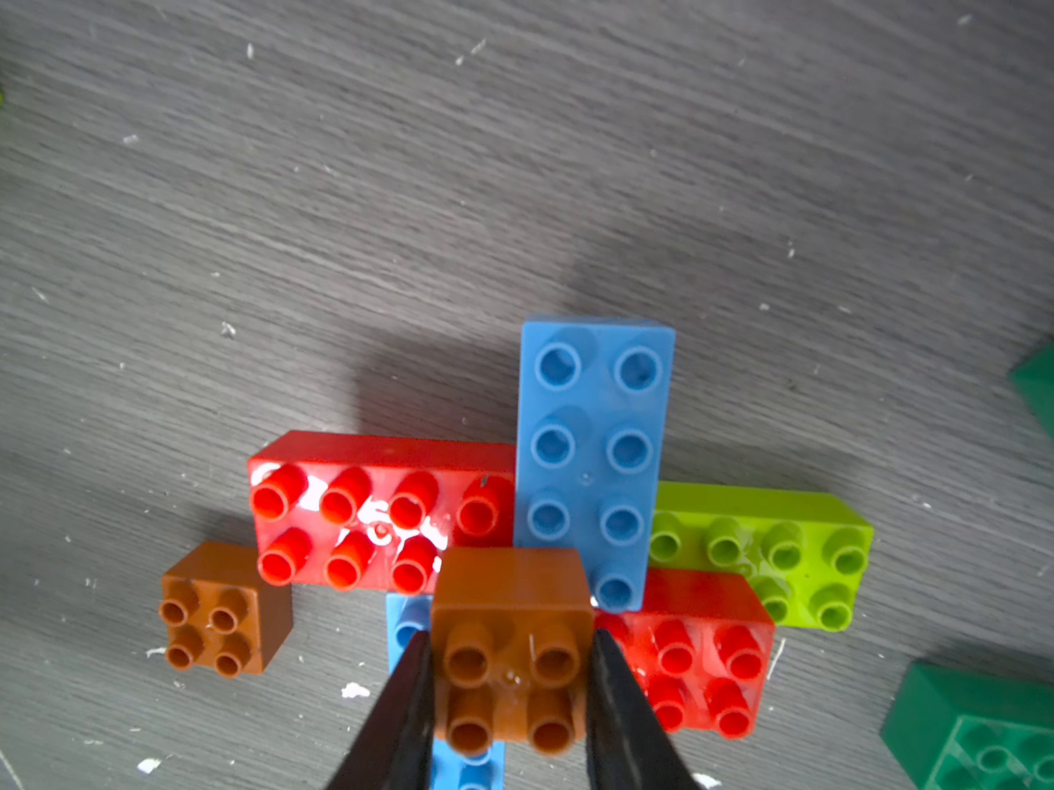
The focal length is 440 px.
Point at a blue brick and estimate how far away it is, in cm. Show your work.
Pixel: (593, 393)
Endpoints: (517, 460), (659, 468)
Span in pixels = sqrt((659 - 517)**2 + (468 - 460)**2) = 142 px
True span ~ 3.1 cm
Distance from the camera = focal length * true span / span in pixels = 440 * 3.1 / 142 = 9.6 cm
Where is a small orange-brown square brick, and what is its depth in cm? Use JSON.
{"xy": [224, 613], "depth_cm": 14.4}
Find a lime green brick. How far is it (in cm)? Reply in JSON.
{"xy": [791, 538], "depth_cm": 11.6}
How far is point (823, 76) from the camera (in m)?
0.108
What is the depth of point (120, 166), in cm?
12.8
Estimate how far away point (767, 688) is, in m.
0.153
